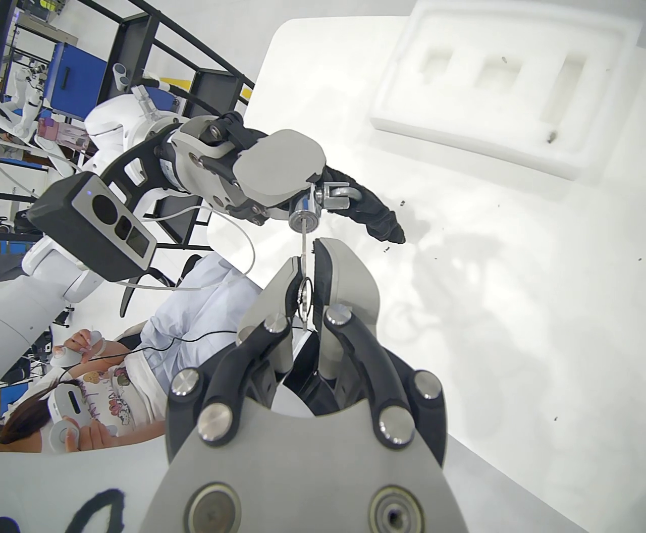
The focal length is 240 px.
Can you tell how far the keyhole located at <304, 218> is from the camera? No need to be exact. about 14 cm
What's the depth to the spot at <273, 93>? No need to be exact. about 57 cm
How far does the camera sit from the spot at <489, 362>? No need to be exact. about 34 cm
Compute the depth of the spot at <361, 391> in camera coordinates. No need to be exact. about 7 cm
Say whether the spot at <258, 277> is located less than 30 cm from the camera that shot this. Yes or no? no
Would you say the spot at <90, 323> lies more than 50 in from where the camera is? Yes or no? yes
